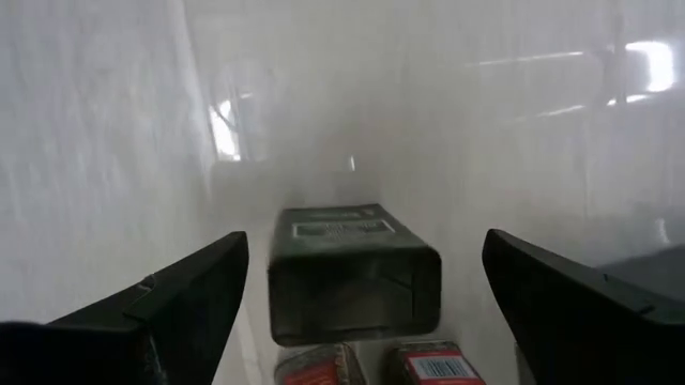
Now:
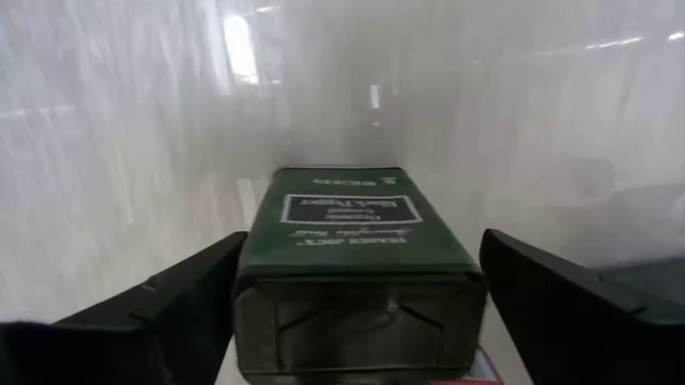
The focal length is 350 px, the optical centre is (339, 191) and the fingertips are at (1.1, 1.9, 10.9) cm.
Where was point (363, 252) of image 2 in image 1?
[353, 246]
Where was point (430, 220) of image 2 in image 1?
[402, 231]
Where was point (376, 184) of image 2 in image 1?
[359, 215]
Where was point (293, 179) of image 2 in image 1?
[296, 215]
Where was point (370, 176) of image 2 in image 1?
[354, 211]
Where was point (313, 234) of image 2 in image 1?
[316, 241]
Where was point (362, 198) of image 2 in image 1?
[350, 222]
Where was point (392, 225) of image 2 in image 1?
[373, 234]
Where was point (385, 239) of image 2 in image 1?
[369, 240]
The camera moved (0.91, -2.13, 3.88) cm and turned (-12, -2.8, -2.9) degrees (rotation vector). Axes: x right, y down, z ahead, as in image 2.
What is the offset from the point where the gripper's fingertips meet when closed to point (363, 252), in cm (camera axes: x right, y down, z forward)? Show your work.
Match in image 1: (353, 246)
Lens distortion: small
Without the rotation = (353, 246) rotated by (12, 2.8, 2.9) degrees = (369, 173)
Parallax in y = 173 − 252 = -79 px
Pixels from centre = 173 − 191 = -18 px
Depth = (focal length × move down − pixels from centre × move ahead) ÷ parallax = (350 × (-2.13) − (-18) × 3.88) ÷ (-79) = (-745.5 − (-69.84)) ÷ (-79) = -675.66 ÷ (-79) = 8.6 cm
Right of the camera = (x − centre x) × depth ÷ focal length = (363 − 339) × 8.6 ÷ 350 = 0.6 cm
Down from the camera = (y − centre y) × depth ÷ focal length = (252 − 191) × 8.6 ÷ 350 = 1.5 cm
From the fingertips = (right, down, depth) − fingertips = (0.6, 1.5, 8.6) − (1.1, 1.9, 10.9) = (-0.5, -0.4, -2.3) cm
Between the fingers? maybe
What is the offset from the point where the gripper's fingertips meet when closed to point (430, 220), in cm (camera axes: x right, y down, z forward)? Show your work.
Match in image 1: (402, 231)
Lens distortion: small
Without the rotation = (402, 231) rotated by (12, 2.8, 2.9) degrees = (419, 161)
Parallax in y = 161 − 220 = -59 px
Pixels from centre = 161 − 191 = -30 px
Depth = (focal length × move down − pixels from centre × move ahead) ÷ parallax = (350 × (-2.13) − (-30) × 3.88) ÷ (-59) = (-745.5 − (-116.4)) ÷ (-59) = -629.1 ÷ (-59) = 10.7 cm
Right of the camera = (x − centre x) × depth ÷ focal length = (430 − 339) × 10.7 ÷ 350 = 2.8 cm
Down from the camera = (y − centre y) × depth ÷ focal length = (220 − 191) × 10.7 ÷ 350 = 0.9 cm
From the fingertips = (right, down, depth) − fingertips = (2.8, 0.9, 10.7) − (1.1, 1.9, 10.9) = (1.7, -1.0, -0.2) cm
Between the fingers? yes
